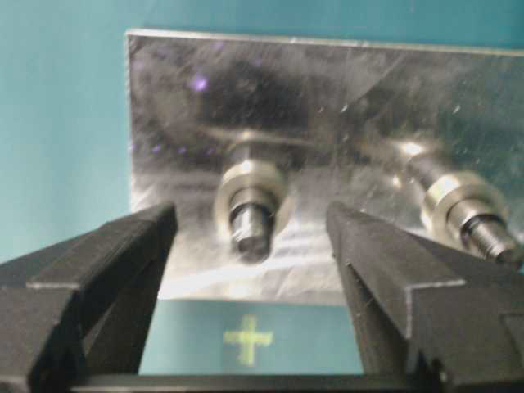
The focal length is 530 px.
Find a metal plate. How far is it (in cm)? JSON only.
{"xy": [324, 102], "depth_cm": 18.0}
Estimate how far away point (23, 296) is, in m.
0.086
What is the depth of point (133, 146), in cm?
18.5
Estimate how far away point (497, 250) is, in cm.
14.2
